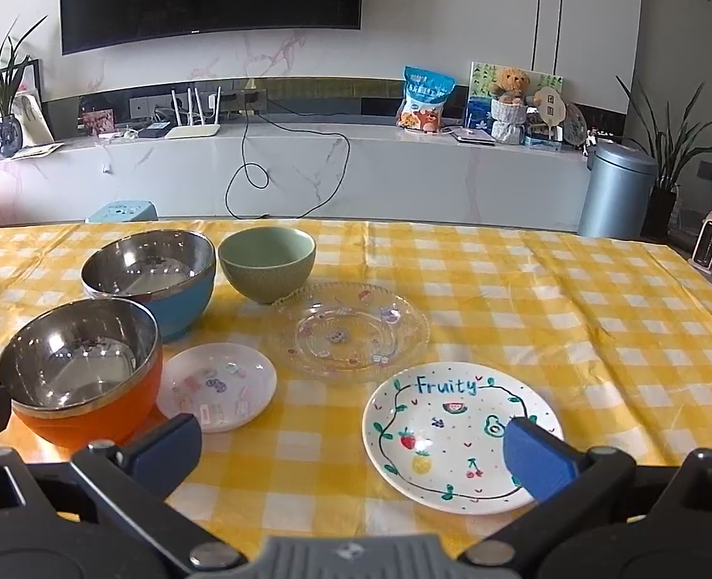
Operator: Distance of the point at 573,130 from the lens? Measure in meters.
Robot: 1.624 m
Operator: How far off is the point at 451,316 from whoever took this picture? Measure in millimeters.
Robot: 455 mm
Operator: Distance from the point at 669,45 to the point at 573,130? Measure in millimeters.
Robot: 648 mm
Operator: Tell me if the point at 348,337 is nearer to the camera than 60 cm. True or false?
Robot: True
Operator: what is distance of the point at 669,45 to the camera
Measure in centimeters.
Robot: 143.6 cm
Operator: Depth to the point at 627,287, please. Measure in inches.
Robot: 20.7 in
